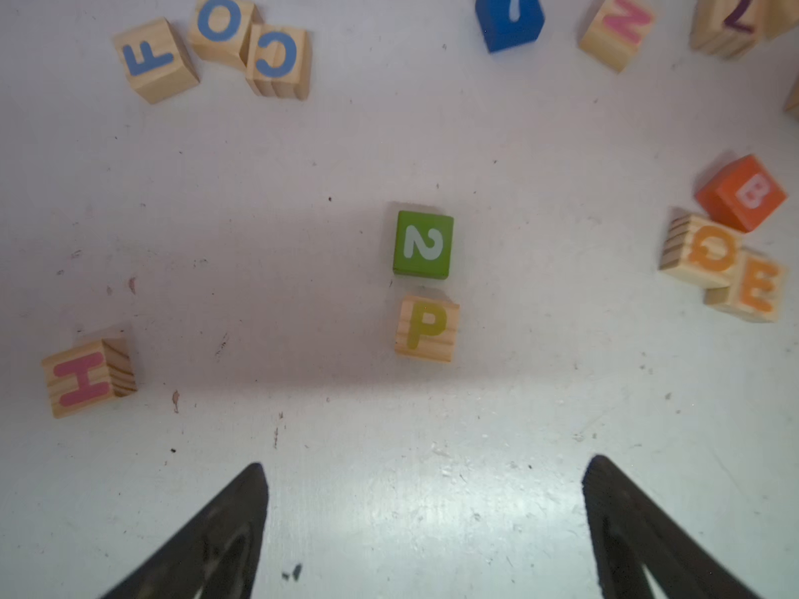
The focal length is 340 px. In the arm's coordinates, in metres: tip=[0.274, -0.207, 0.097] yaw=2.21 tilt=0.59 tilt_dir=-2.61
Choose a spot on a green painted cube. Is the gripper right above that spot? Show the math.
Green painted cube: at (425, 231)
Going straight down, the gripper lands at: (400, 414)
Gap right in the image ≈ 0.013 m
Gap up in the image ≈ 0.089 m
Image right, in the arm's axes = (cos(yaw), sin(yaw)) = (cos(2.21), sin(2.21)) = (-0.597, 0.803)
Image up, in the arm's axes = (-sin(yaw), cos(yaw)) = (-0.803, -0.597)
Move = gap right × image right + gap up × image up = 0.013 × (-0.597, 0.803) + 0.089 × (-0.803, -0.597) = (-0.079, -0.043) m
New position = tip + move = (0.274, -0.207) + (-0.079, -0.043) = (0.195, -0.250) m
Distance to move = √((-0.079)² + (-0.043)²) = 0.090 m
Lined up (within 0.02 m)? 0.090 ≥ 0.02, so no
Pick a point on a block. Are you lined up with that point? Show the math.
Block: at (159, 69)
Going straight down, the gripper lands at: (400, 414)
Gap right in the image ≈ -0.129 m
Gap up in the image ≈ 0.170 m
Image right, in the arm's axes = (cos(yaw), sin(yaw)) = (cos(2.21), sin(2.21)) = (-0.597, 0.803)
Image up, in the arm's axes = (-sin(yaw), cos(yaw)) = (-0.803, -0.597)
Move = gap right × image right + gap up × image up = -0.129 × (-0.597, 0.803) + 0.170 × (-0.803, -0.597) = (-0.059, -0.205) m
New position = tip + move = (0.274, -0.207) + (-0.059, -0.205) = (0.215, -0.412) m
Distance to move = √((-0.059)² + (-0.205)²) = 0.213 m
Lined up (within 0.02 m)? 0.213 ≥ 0.02, so no
